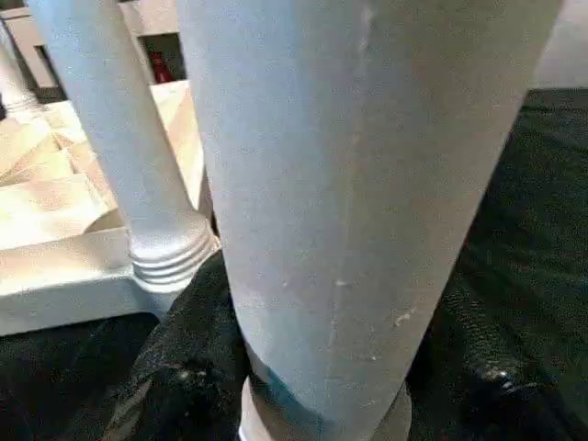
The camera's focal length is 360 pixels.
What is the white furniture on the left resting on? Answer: It is resting on a dark surface.
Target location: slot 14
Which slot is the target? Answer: The target is slot 14.
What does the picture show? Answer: A close-up of a thick white post held between two dark gripper fingers, with a white piece of furniture with thinner posts behind it on a dark surface.
Give me the depth of the spot at pixel (40, 319). Answer: 228 millimeters
need distance the spot at pixel (135, 306) to the held leg near (367, 184) Answer: 225 millimeters
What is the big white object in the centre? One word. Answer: Leg
